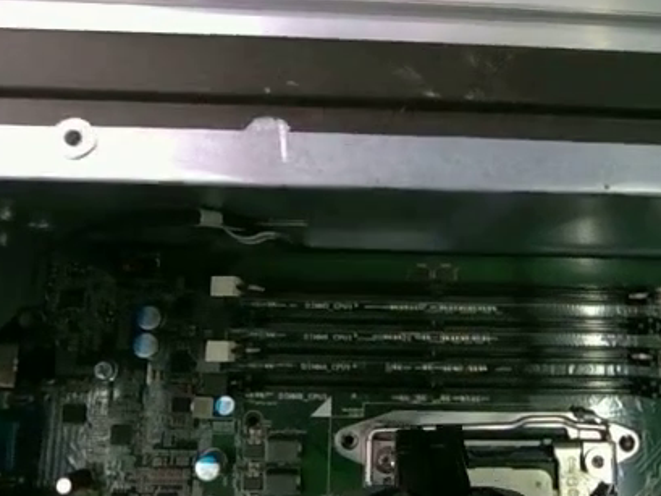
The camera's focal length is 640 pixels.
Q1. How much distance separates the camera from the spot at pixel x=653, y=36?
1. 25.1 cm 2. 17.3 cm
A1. 1.

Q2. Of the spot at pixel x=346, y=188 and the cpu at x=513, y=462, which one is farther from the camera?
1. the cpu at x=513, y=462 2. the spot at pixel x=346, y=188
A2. 1.

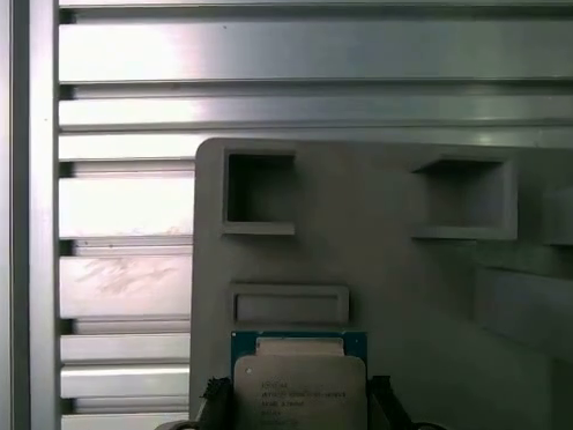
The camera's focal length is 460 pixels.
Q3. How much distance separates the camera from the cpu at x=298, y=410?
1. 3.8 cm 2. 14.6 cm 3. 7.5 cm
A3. 2.

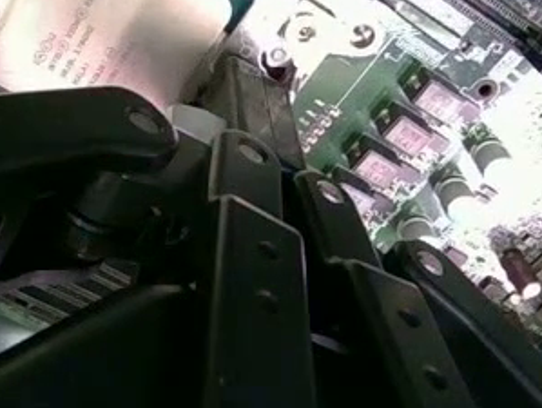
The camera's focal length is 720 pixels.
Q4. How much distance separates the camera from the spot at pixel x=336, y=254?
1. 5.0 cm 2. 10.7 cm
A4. 2.

